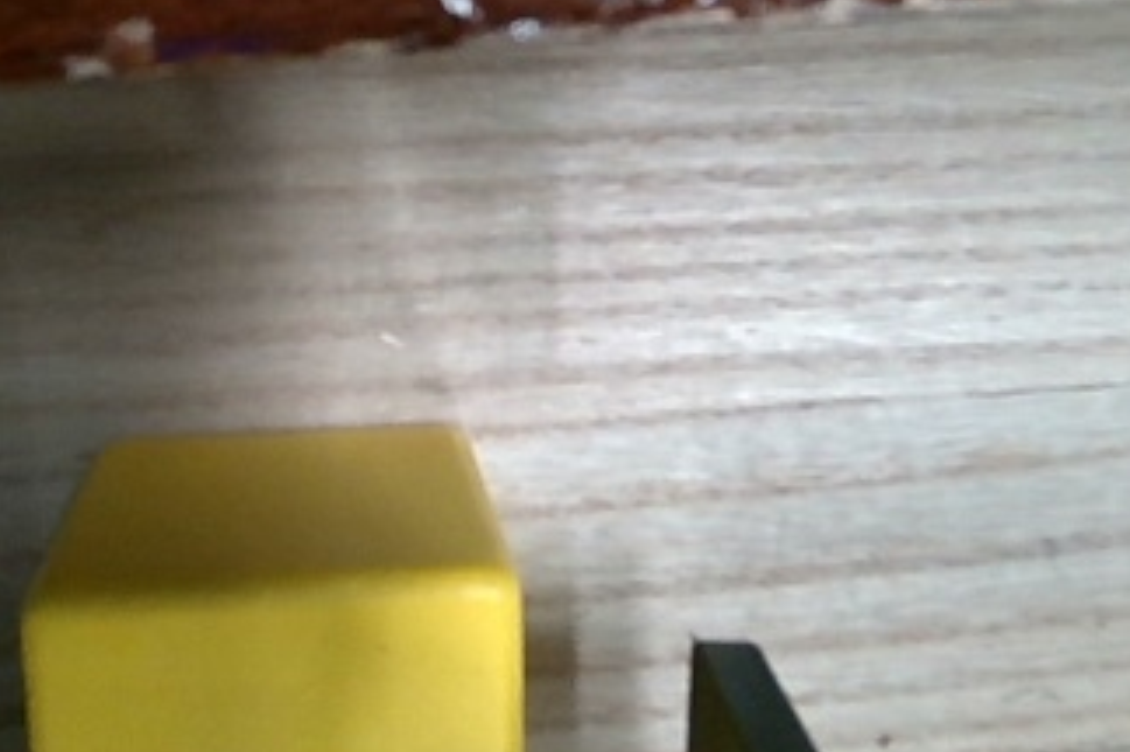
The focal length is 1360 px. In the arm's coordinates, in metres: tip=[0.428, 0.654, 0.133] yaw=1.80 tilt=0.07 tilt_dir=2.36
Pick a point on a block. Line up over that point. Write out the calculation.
Block: at (285, 718)
Spot straight below the gripper: (304, 673)
Error right in the picture: about -0.002 m
Error up in the picture: about 0.010 m (as if seen from straight overhead; perspective puts the point's pixel below the landing spot)
Picture right, in the arm's axes = (cos(yaw), sin(yaw)) = (cos(1.80), sin(1.80)) = (-0.227, 0.974)
Picture up, in the arm's axes = (-sin(yaw), cos(yaw)) = (-0.974, -0.227)
Move = error right * picture right + error up * picture up = -0.002 * (-0.227, 0.974) + 0.010 * (-0.974, -0.227) = (-0.009, -0.004) m
New position = tip + move = (0.428, 0.654) + (-0.009, -0.004) = (0.419, 0.650) m
Distance to move = sqrt((-0.009)^2 + (-0.004)^2) = 0.010 m
Lined up to begin with (within 0.02 m)? 0.010 < 0.02, so yes
